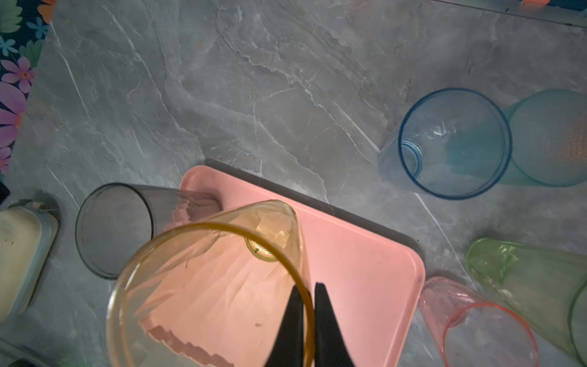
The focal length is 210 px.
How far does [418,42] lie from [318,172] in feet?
0.763

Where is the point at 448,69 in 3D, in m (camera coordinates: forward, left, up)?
(0.299, -0.211, 0.148)

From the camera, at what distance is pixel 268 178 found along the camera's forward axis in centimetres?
32.2

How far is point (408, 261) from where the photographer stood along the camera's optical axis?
0.947 feet

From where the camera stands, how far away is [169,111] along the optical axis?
348 millimetres

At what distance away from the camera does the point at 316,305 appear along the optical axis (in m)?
0.079

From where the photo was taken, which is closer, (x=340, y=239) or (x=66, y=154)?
(x=340, y=239)

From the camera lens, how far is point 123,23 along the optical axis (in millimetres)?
367

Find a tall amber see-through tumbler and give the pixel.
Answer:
[206, 286]

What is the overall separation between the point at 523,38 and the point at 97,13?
0.697 metres

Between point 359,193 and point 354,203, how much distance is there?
14 millimetres

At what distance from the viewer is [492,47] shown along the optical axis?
293mm

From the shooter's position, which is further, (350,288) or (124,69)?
(124,69)

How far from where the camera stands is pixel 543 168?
176 mm

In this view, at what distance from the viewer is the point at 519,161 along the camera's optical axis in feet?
0.586

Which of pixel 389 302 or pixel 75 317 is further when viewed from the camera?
pixel 75 317

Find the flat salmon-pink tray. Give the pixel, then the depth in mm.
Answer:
[365,270], 295 mm

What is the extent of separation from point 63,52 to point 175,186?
32.8 centimetres

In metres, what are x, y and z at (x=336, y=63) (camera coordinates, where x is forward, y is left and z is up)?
(0.318, -0.052, 0.167)
